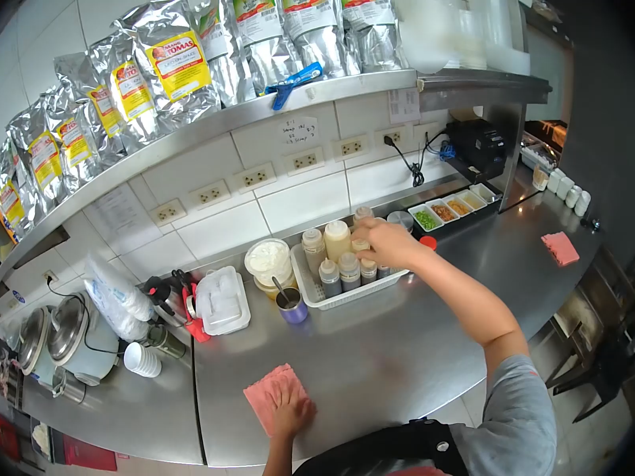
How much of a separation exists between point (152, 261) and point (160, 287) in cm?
11.9

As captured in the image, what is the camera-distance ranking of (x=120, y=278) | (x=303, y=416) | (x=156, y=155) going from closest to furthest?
1. (x=156, y=155)
2. (x=303, y=416)
3. (x=120, y=278)

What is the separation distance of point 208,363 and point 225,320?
175 millimetres

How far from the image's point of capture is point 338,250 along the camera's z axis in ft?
2.304

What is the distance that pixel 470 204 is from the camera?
2.885 feet

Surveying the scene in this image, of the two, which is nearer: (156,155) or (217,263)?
(156,155)

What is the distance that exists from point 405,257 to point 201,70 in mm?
440

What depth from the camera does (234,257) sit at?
867mm

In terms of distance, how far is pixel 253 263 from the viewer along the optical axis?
29.17 inches

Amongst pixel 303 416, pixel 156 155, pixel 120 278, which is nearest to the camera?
pixel 156 155

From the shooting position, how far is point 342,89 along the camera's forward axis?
324 mm

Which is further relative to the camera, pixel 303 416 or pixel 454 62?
pixel 303 416

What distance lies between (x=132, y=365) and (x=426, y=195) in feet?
4.172

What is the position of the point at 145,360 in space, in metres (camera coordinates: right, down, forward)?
(-0.563, 0.409, 0.582)

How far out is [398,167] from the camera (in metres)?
0.818

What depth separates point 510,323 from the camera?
27.7 cm

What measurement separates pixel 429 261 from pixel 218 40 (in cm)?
49.6

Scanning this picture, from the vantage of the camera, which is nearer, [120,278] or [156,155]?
[156,155]

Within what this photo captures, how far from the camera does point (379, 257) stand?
0.418m

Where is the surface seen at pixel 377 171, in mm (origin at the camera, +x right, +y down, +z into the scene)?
(211, -230, 814)

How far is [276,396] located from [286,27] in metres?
0.830

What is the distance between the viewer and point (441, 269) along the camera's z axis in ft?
1.179

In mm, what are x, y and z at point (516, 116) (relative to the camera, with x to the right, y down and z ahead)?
(744, -445, 590)
